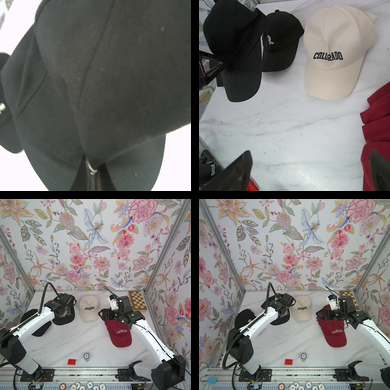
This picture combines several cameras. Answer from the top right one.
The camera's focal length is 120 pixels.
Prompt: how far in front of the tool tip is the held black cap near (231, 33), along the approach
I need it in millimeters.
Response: 214 millimeters

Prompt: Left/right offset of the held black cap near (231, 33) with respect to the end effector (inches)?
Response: left 6.7 inches

